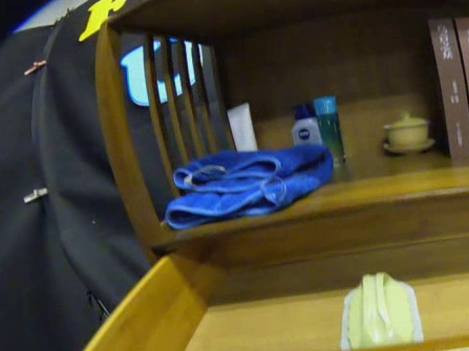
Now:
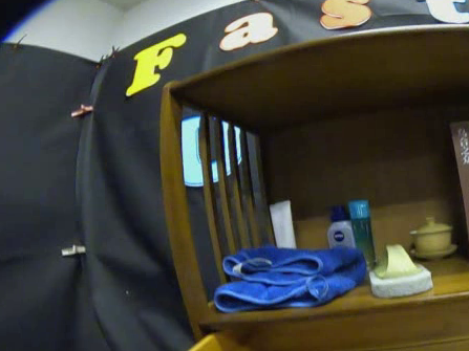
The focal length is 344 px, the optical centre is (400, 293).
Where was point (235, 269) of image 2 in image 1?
[186, 181]
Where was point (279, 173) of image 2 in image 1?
[237, 78]
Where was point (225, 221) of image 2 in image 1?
[175, 134]
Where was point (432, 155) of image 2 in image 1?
[408, 52]
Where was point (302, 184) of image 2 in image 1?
[263, 87]
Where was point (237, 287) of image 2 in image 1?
[189, 200]
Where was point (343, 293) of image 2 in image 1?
[306, 194]
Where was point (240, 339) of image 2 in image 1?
[199, 256]
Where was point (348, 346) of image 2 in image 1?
[316, 253]
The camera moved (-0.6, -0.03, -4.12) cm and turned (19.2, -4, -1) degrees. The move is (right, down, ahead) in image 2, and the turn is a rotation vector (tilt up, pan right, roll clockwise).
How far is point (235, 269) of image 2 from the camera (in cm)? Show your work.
Match in image 1: (186, 181)
Lens distortion: too large to triangulate
Depth by eye ≈ 43.0 cm
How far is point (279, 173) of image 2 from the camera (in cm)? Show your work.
Match in image 1: (237, 78)
Lens distortion: too large to triangulate
Depth by eye ≈ 66.6 cm
